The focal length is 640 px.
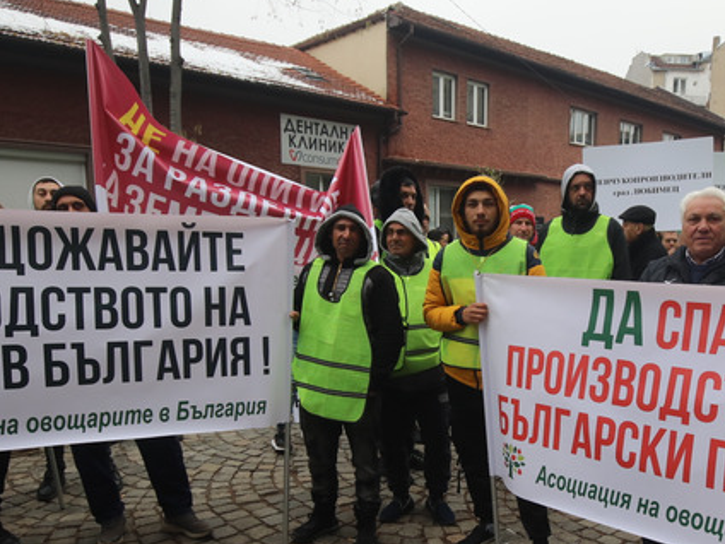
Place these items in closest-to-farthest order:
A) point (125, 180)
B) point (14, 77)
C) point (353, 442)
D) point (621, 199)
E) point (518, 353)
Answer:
point (518, 353) < point (353, 442) < point (125, 180) < point (621, 199) < point (14, 77)

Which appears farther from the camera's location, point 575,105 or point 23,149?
point 575,105

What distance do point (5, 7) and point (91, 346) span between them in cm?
1359

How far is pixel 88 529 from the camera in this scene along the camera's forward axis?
157 inches

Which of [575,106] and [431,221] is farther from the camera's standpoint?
[575,106]

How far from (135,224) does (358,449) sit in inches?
64.2

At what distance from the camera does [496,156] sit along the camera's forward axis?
2002 cm

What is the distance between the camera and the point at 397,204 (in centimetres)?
549

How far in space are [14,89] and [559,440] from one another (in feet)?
40.2

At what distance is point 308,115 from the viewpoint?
15672mm

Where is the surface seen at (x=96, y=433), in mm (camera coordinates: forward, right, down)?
(3363, -1319, 829)

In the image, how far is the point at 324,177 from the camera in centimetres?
1700

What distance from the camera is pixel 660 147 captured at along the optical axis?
7.38m

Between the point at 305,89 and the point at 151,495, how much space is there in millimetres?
11998

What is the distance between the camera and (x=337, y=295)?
3503 mm

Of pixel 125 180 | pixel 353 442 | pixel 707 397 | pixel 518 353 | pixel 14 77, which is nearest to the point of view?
pixel 707 397

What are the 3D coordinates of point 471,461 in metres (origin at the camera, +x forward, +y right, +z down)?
(3.38, 0.60, 1.04)

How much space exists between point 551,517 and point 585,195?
213 cm

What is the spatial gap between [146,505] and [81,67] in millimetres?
10467

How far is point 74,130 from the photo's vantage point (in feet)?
41.8

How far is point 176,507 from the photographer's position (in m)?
3.84

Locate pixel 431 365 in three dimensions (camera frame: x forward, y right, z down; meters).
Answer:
(3.75, 0.42, 0.56)
